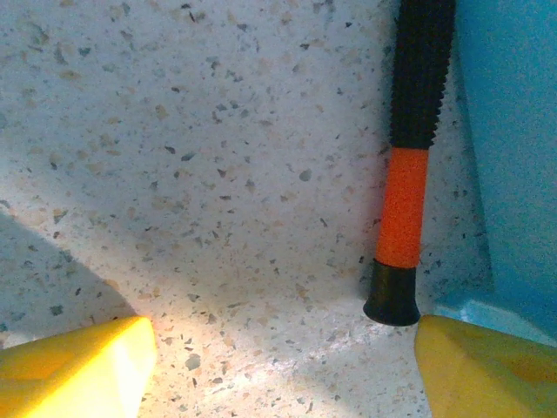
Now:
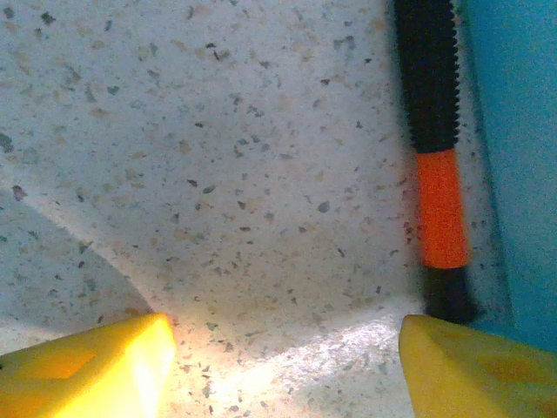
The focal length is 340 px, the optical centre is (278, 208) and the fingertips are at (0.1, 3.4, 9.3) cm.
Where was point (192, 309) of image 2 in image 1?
[173, 280]
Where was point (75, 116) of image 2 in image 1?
[44, 78]
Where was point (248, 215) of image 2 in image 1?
[228, 183]
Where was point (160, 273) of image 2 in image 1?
[139, 244]
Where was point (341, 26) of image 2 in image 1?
out of view
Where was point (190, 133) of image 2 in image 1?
[166, 98]
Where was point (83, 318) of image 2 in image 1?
[59, 290]
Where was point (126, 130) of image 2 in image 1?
[99, 94]
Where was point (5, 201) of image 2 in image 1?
out of view
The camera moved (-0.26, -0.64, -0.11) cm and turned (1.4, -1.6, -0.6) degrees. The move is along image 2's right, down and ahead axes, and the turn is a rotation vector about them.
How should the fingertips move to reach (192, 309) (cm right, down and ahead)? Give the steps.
Match in image 1: (173, 280)
Lens distortion: small
With the camera's turn undone = (173, 280) rotated by (-1.4, 1.6, 0.6) degrees = (182, 287)
Disparity in y = 287 - 309 = -22 px
Pixels from centre = 287 - 208 = 79 px
Depth = (focal length * move down - pixels from centre * move ahead) / disparity = (340 * (-0.64) - 79 * (-0.11)) / (-22) = (-217.6 - (-8.69)) / (-22) = -208.91 / (-22) = 9.5 cm
Right of the camera = (x - centre x) * depth / focal length = (192 - 278) * 9.5 / 340 = -2.4 cm
Down from the camera = (y - centre y) * depth / focal length = (309 - 208) * 9.5 / 340 = 2.8 cm
Offset = (right, down, depth) - fingertips = (-2.4, 2.8, 9.5) - (0.1, 3.4, 9.3) = (-2.5, -0.6, 0.2) cm
Between the fingers? maybe
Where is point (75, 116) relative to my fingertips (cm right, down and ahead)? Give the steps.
Match in image 1: (44, 78)
Lens distortion: small
With the camera's turn undone = (44, 78) rotated by (-1.4, 1.6, 0.6) degrees = (61, 87)
Disparity in y = 87 - 116 = -29 px
Pixels from centre = 87 - 208 = -121 px
Depth = (focal length * move down - pixels from centre * move ahead) / disparity = (340 * (-0.64) - (-121) * (-0.11)) / (-29) = (-217.6 - 13.31) / (-29) = -230.91 / (-29) = 8.0 cm
Right of the camera = (x - centre x) * depth / focal length = (75 - 278) * 8.0 / 340 = -4.8 cm
Down from the camera = (y - centre y) * depth / focal length = (116 - 208) * 8.0 / 340 = -2.2 cm
Offset = (right, down, depth) - fingertips = (-4.8, -2.2, 8.0) - (0.1, 3.4, 9.3) = (-4.9, -5.6, -1.3) cm
Between the fingers? no
